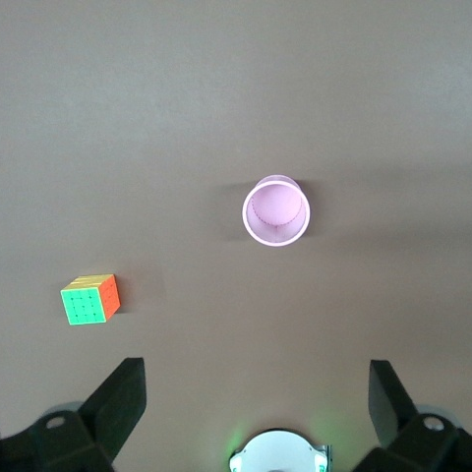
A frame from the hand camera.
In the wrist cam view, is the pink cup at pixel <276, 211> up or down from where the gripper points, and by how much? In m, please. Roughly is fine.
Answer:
up by 0.07 metres
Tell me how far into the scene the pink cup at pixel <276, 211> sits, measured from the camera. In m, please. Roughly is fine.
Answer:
0.60 metres
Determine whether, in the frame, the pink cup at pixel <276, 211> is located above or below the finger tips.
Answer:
above
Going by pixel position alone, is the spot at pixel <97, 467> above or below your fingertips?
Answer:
below
